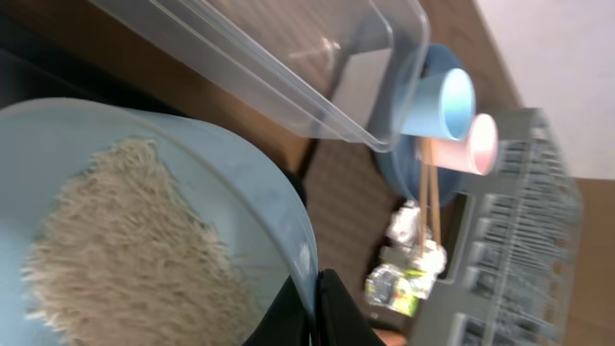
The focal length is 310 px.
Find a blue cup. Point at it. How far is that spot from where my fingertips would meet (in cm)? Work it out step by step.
Where the fingertips would meet: pixel (306, 284), depth ~ 9.5 cm
Blue cup: pixel (438, 105), depth ~ 31.2 cm
Forward = object depth - fingertip depth = 31.2 - 9.5 = 21.7 cm
Right of the fingertips ~ 13.0 cm
Down from the fingertips ~ -10.3 cm
Total distance = sqrt(forward**2 + right**2 + down**2) = sqrt(21.7**2 + 13.0**2 + (-10.3)**2) = 27.3 cm
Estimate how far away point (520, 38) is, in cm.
57.8
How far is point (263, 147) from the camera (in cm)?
28.3
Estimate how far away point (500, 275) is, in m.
0.45
